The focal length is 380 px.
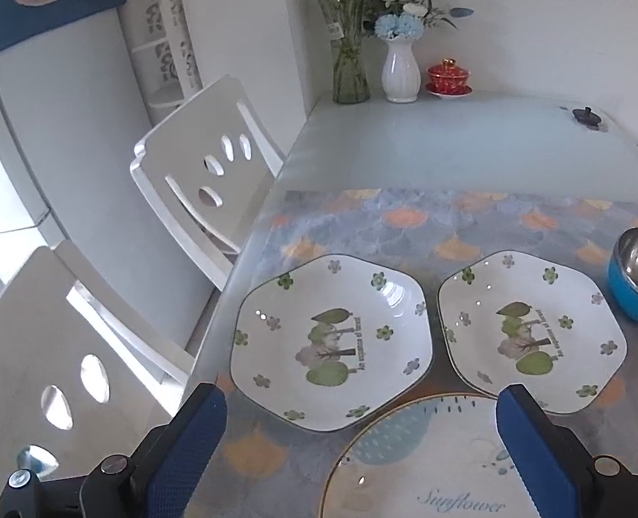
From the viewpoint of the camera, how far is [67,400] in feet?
0.999

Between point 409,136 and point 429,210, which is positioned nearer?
point 429,210

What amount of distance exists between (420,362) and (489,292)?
4.94 inches

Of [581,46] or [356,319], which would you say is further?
[581,46]

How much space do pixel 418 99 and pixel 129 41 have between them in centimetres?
85.7

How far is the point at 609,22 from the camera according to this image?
0.606m

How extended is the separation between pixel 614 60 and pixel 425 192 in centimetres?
79.3

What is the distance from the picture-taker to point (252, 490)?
263 mm

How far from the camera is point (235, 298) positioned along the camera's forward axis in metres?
0.433

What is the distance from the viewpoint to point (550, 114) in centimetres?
72.5

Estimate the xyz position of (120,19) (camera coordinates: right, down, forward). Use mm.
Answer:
(-603, -713, 822)

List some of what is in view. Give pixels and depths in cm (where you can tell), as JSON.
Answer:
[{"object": "white vase", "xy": [399, 72], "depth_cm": 77.7}, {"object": "table", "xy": [423, 148], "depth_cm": 64.1}, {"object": "glass vase", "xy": [350, 62]}, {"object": "red lidded cup", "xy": [448, 78], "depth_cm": 77.4}]

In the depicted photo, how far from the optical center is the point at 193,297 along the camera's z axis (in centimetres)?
136.7

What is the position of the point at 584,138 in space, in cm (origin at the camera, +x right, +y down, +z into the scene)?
(56.1, -27.4, 62.8)

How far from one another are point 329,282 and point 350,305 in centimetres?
3.3

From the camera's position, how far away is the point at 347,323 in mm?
374

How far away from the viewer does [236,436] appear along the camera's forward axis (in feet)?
0.989

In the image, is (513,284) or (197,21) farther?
(197,21)
